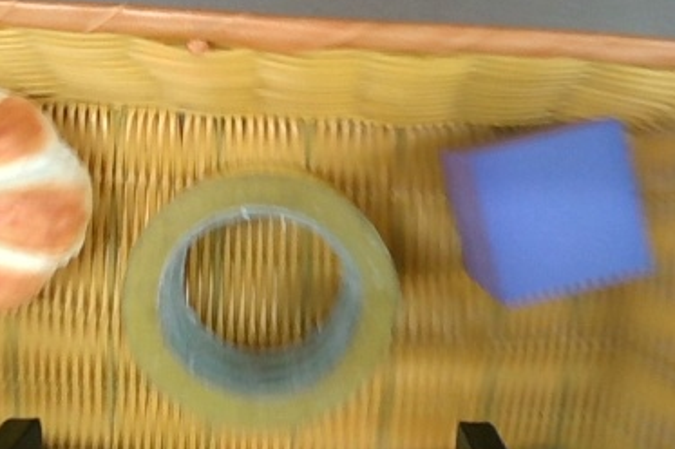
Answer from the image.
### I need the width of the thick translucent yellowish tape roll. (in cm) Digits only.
11.3

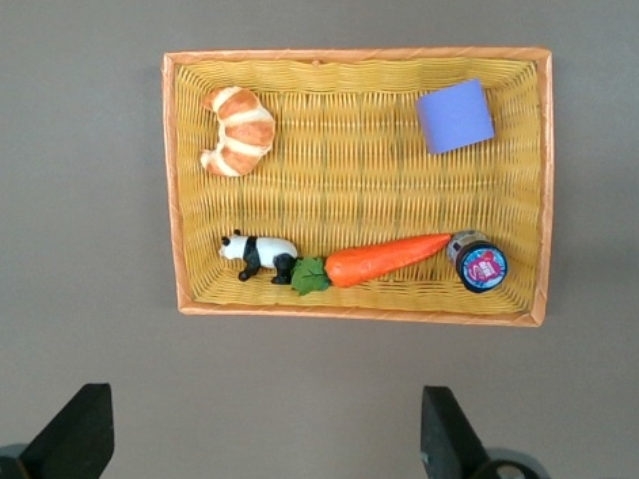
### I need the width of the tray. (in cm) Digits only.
28.0

